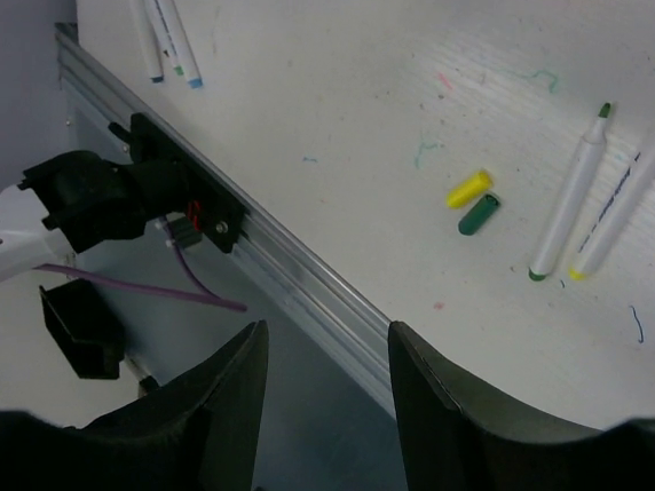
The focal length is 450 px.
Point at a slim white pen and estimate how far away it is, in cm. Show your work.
Location: (591, 148)
Edges: (536, 281), (609, 104)
Apparent size = √((609 - 536)² + (281 - 104)²) = 191 px
Actual size ≈ 11.0 cm
Distance from the camera = focal length × actual size / apparent size = 450 × 11.0 / 191 = 25.9 cm
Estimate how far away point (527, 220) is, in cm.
28.2
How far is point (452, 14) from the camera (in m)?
0.27
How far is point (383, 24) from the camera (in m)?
0.30
